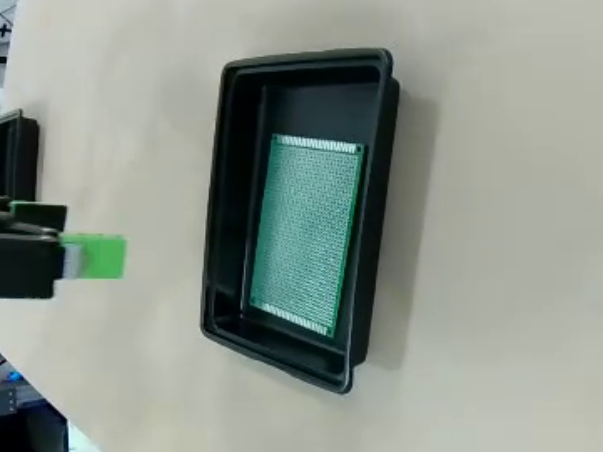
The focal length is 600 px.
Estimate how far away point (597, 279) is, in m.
0.266
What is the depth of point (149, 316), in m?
0.510
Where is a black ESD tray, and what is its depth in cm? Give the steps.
Location: (338, 94)
Edges: (276, 366), (314, 53)
Span in the image = sqrt((314 - 276)^2 + (366 - 53)^2) = 315 px
Actual span ≈ 19.0 cm
Depth = focal length * actual span / span in the image = 600 * 19.0 / 315 = 36.2 cm
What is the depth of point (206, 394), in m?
0.465
